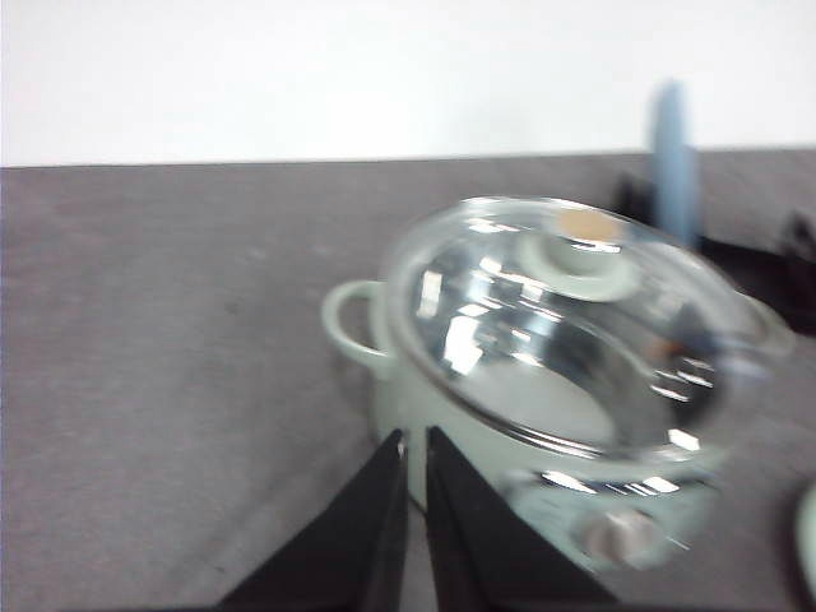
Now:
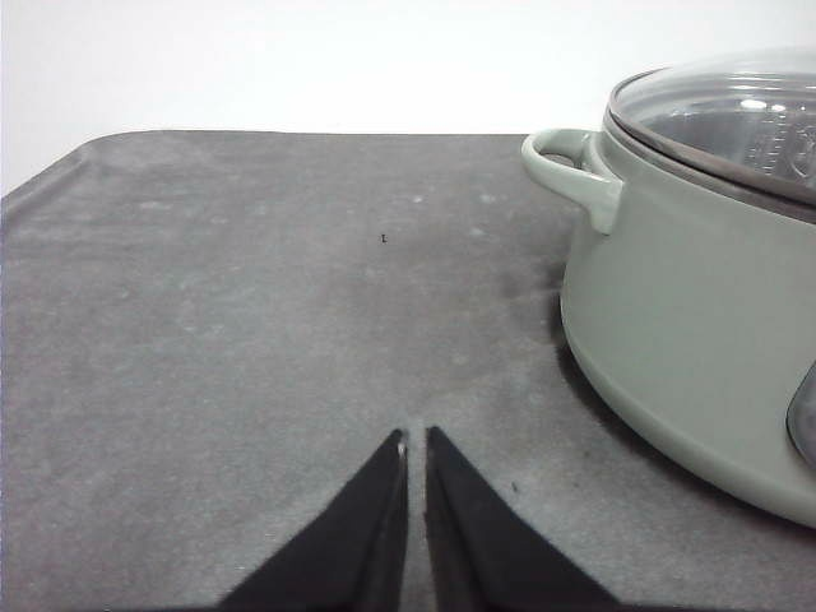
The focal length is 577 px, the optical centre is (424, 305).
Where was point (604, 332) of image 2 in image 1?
hidden
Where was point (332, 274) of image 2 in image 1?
[188, 357]
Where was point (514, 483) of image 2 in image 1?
hidden
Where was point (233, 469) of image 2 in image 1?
[130, 568]
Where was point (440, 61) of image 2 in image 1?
[273, 100]
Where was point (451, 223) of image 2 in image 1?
[292, 285]
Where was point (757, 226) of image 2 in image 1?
[459, 417]
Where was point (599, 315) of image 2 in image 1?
[388, 428]
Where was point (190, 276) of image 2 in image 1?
[57, 372]
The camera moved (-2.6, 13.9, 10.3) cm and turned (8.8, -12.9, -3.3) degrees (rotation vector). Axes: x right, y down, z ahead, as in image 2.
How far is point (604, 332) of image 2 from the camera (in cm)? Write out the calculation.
Match in image 1: hidden, so can't triangulate
Estimated depth: about 26.6 cm
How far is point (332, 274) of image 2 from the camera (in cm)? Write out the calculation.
Match in image 1: (188, 357)
Lens distortion: small
With the camera's turn undone = (188, 357) rotated by (-8.8, 12.9, 3.3) degrees = (321, 433)
Parallax in y = 433 - 274 = 159 px
Pixels from centre = 433 - 305 = 128 px
Depth = (focal length * move down - pixels from centre * move ahead) / parallax = (577 * 13.9 - 128 * 10.3) / 159 = (8020.3 - 1318.4) / 159 = 6701.9 / 159 = 42.2 cm
